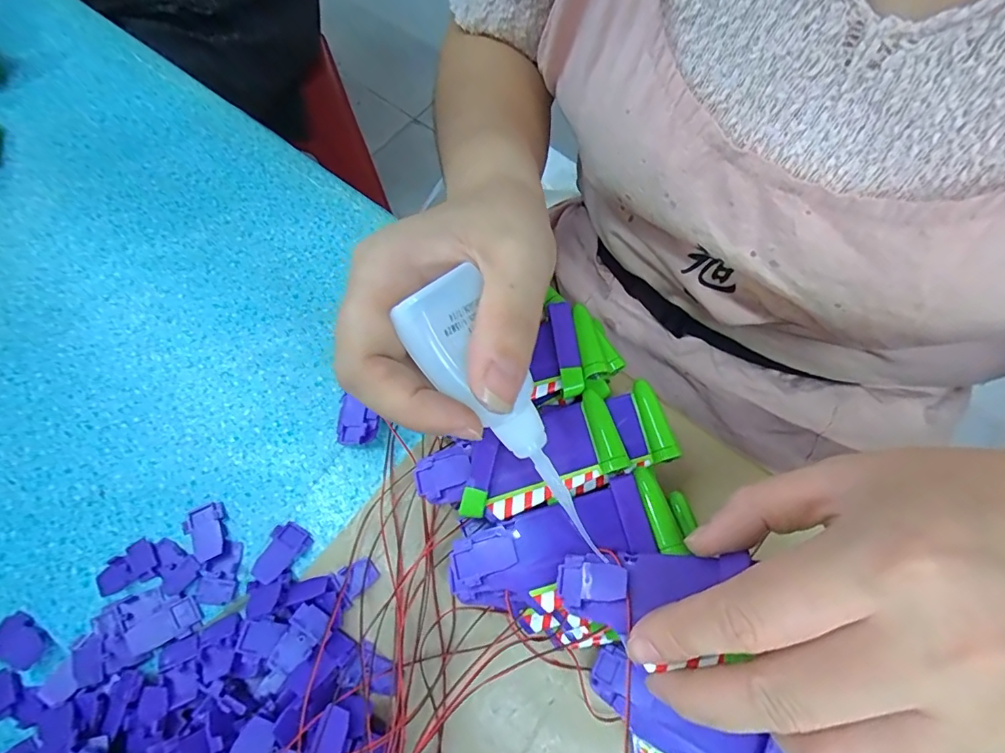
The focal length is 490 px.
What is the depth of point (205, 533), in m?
0.228
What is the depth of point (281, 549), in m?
0.224
